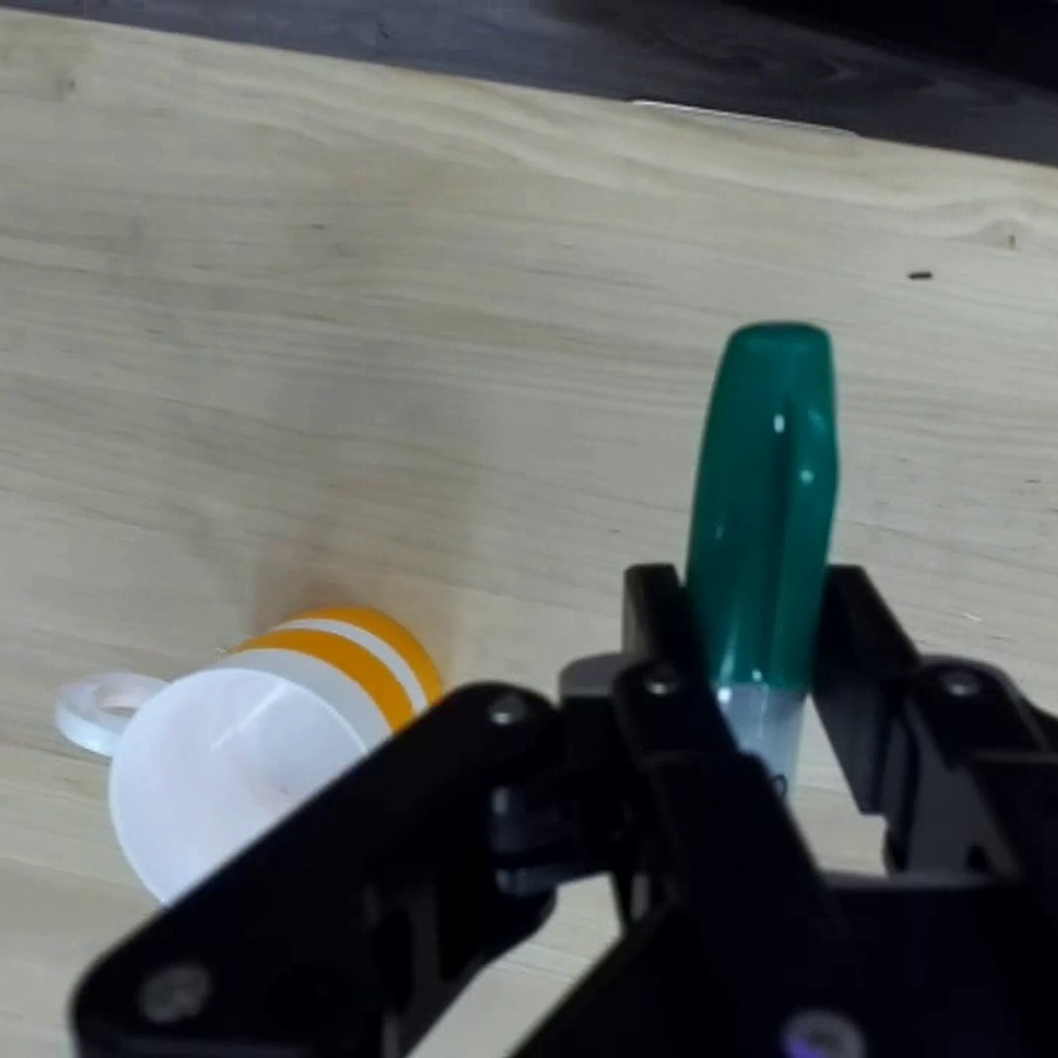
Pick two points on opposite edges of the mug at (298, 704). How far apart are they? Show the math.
Actual size ≈ 9.9 cm
Edge pixels: (109, 800), (420, 643)
Size in the image = √((420 − 109)² + (800 − 643)²) = 348 px
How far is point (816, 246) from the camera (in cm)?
31.2
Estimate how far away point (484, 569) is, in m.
0.340
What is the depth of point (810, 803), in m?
0.339
